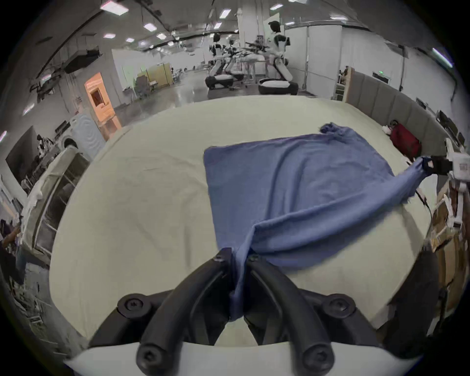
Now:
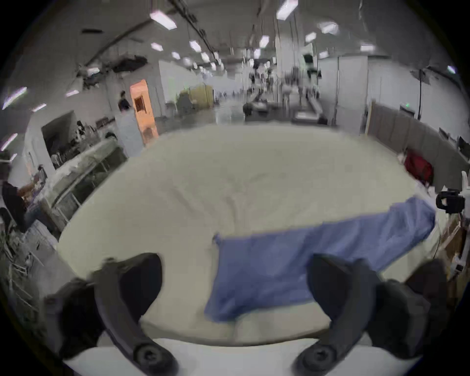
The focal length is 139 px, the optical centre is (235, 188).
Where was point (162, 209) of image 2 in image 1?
[124, 246]
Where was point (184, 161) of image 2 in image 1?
[140, 163]
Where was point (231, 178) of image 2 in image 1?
[201, 183]
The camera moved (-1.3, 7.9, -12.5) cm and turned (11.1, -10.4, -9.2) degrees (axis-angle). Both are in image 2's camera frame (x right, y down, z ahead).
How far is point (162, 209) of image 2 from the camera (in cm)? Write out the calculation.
Match in image 1: (124, 246)
Lens distortion: too large to triangulate
Estimated depth ≈ 37.6 cm
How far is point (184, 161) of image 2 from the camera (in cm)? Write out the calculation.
Match in image 1: (140, 163)
Lens distortion: too large to triangulate
Estimated depth ≈ 62.1 cm
